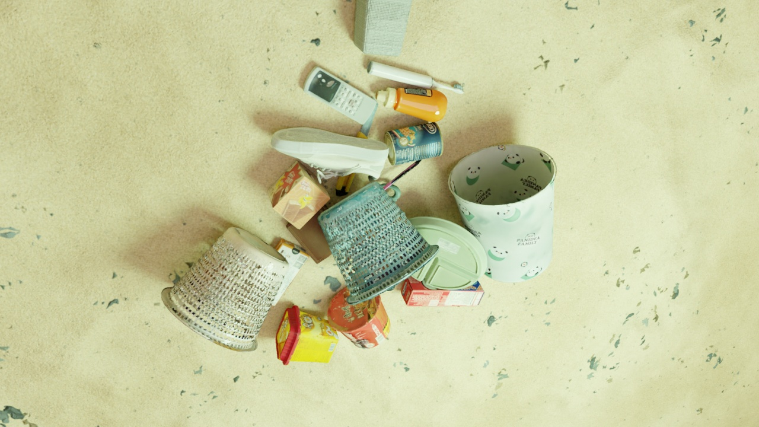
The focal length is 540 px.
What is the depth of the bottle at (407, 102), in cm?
113.2
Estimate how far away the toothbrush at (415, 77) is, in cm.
113.0
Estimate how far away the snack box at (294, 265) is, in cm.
124.0
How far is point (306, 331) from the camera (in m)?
1.229
